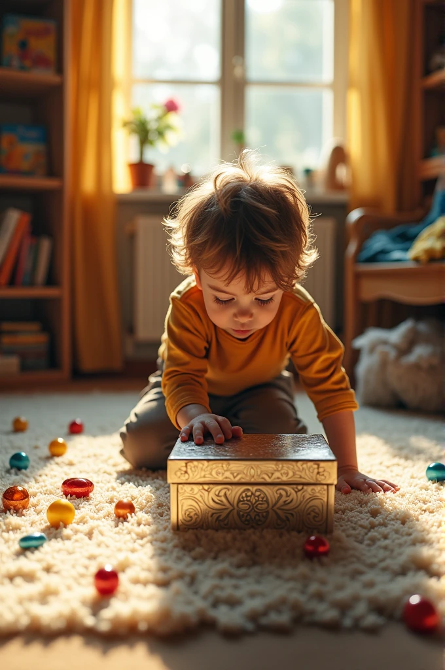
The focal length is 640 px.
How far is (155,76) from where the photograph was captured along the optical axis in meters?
2.60

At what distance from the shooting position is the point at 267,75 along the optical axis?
2654 mm

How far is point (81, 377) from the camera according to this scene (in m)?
2.44

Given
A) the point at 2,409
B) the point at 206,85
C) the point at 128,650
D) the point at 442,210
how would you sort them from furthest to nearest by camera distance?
1. the point at 206,85
2. the point at 442,210
3. the point at 2,409
4. the point at 128,650

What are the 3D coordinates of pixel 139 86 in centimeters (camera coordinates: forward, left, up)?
(262, 34, 102)

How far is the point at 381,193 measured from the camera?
2525 millimetres

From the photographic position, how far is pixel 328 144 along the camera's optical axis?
2643mm

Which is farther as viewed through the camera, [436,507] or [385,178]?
[385,178]

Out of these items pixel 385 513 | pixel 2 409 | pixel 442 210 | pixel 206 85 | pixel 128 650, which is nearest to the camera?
pixel 128 650

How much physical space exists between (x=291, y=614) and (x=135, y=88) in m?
2.41

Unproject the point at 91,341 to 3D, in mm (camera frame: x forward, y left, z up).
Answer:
(2424, 494, -24)

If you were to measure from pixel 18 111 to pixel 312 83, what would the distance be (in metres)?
1.19

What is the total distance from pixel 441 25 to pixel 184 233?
2.03m

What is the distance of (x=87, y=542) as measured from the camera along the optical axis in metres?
0.80

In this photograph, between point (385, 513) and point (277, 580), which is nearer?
point (277, 580)

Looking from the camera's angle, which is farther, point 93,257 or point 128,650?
point 93,257

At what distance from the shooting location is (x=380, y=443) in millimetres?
1363

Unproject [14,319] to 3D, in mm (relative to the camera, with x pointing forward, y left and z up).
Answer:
(2512, 818, 60)

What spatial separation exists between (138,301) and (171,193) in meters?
0.44

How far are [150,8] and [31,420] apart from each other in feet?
5.95

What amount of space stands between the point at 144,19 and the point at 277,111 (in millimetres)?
647

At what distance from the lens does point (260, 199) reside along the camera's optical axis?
3.07 ft

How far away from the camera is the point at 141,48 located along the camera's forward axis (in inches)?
102
